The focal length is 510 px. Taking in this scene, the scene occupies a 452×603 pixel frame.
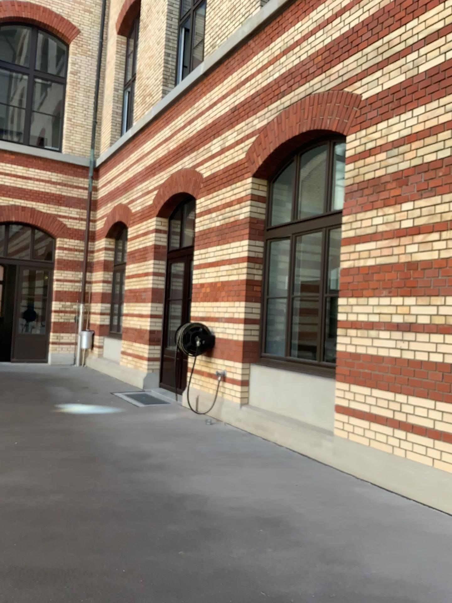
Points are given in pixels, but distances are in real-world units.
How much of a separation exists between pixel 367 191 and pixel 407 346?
146 cm

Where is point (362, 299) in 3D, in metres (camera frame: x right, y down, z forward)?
(1.22, -0.01, 4.57)

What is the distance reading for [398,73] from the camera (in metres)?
4.37

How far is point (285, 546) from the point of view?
3.04 metres

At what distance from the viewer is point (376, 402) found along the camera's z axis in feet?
14.2

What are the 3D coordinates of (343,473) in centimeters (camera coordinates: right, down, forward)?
(103, 154, 448)

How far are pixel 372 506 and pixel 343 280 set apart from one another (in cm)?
202

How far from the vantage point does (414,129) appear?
13.6ft

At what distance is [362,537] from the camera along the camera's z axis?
318 cm

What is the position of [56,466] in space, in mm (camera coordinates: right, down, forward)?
(-1468, 1434, 4363)

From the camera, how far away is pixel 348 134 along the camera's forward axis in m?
4.87

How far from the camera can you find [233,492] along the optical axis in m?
3.93

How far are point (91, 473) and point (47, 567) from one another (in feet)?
4.92

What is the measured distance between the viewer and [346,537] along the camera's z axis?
318 cm

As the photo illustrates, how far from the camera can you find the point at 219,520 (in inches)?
133

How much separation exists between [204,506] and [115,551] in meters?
0.85
